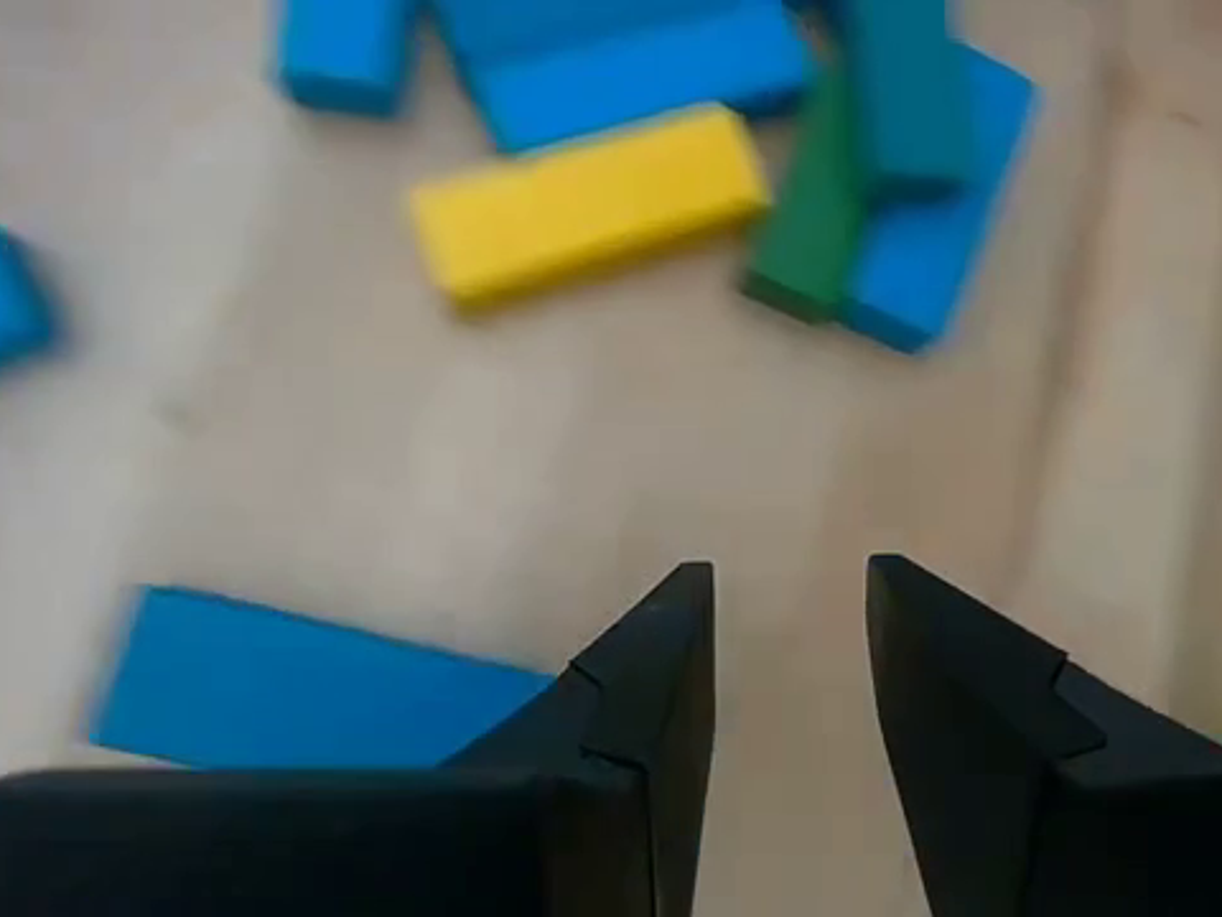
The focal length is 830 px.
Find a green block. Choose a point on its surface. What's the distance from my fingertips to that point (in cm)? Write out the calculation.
Where the fingertips would meet: pixel (783, 610), depth ≈ 11.0 cm
Green block: pixel (810, 233), depth ≈ 18.7 cm
Forward = object depth - fingertip depth = 18.7 - 11.0 = 7.7 cm
Right of the fingertips ≈ 1.3 cm
Down from the fingertips ≈ -7.2 cm
Straight-line distance = √(forward² + right² + down²) = √(7.7² + 1.3² + (-7.2)²) = 10.6 cm
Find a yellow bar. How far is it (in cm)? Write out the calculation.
Pixel: (579, 207)
Edge pixels: (423, 255), (754, 153)
Span in the image = √((754 - 423)² + (255 - 153)²) = 346 px
Actual span ≈ 7.6 cm
Distance = focal length · actual span / span in the image = 830 · 7.6 / 346 = 18.2 cm
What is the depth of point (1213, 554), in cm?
21.1
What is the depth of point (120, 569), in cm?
16.4
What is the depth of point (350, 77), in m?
0.173
